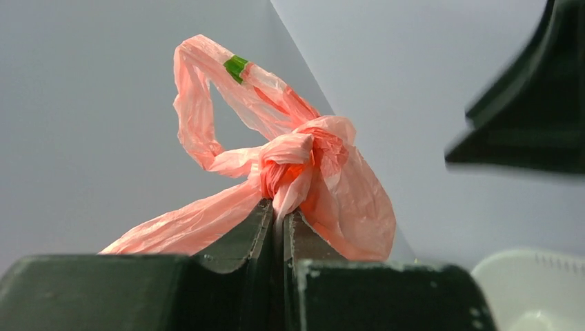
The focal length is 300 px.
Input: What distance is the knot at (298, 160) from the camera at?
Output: Approximately 123 mm.
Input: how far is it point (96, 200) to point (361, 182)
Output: Approximately 576 mm.
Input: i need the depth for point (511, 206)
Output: Approximately 661 mm.
